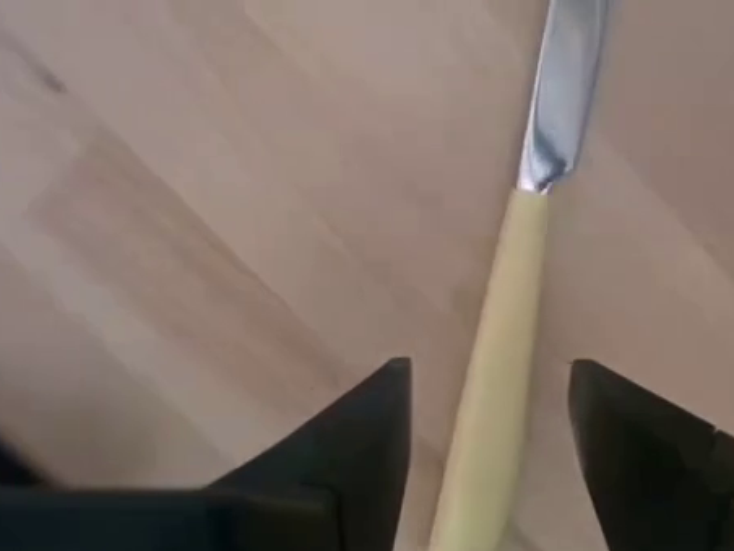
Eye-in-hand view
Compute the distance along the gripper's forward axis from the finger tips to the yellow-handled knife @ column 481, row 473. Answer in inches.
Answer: Approx. 1.0 in.
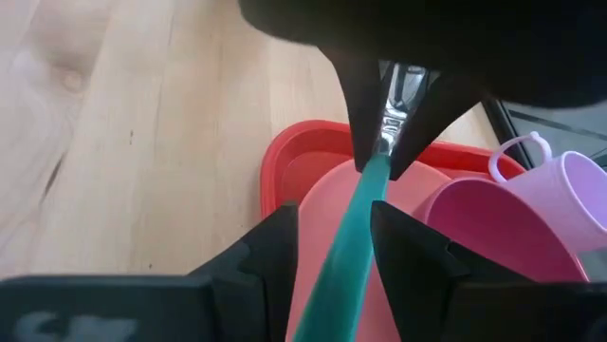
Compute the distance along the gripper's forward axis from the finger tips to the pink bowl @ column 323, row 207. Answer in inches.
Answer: Approx. 4.4 in.
